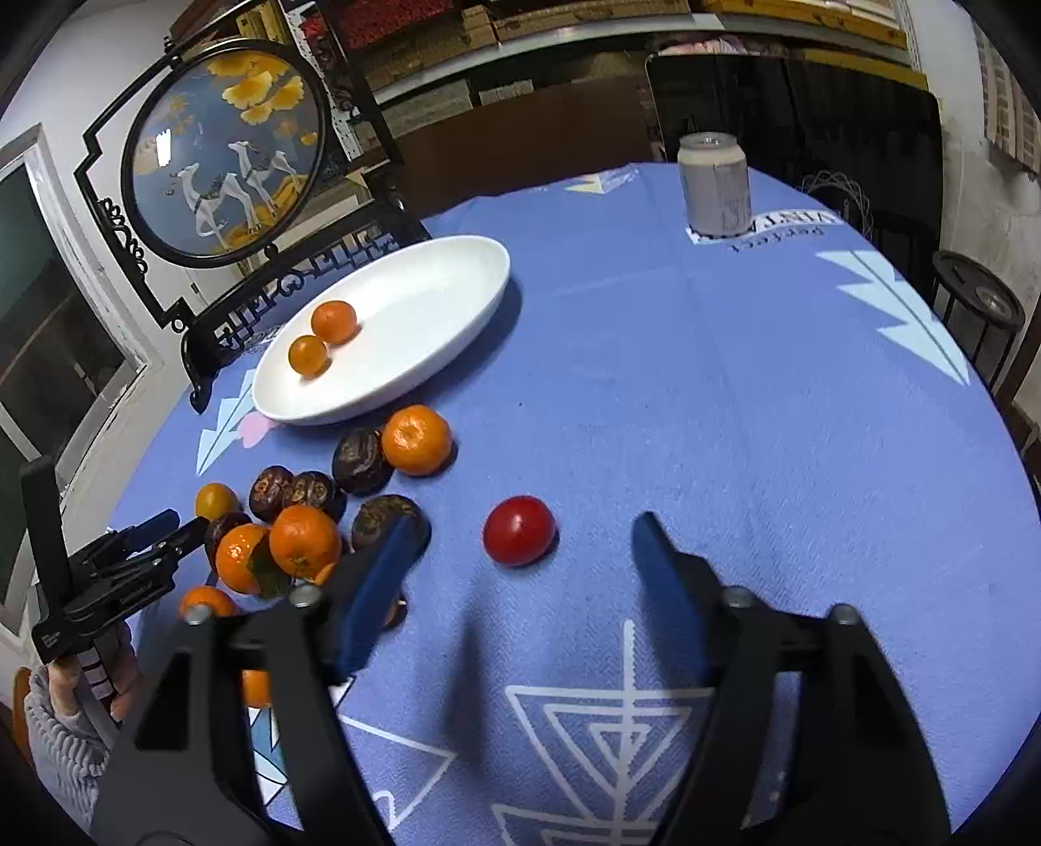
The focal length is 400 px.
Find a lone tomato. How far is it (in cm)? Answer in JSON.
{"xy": [518, 530], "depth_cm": 15.5}
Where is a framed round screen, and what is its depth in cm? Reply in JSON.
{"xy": [224, 176], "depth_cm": 32.2}
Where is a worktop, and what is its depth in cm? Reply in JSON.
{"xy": [716, 390], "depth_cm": 19.6}
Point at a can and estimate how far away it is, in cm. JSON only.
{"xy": [714, 186], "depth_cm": 26.9}
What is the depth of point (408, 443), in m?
0.204
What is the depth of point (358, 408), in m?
0.239
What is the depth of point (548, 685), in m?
0.126
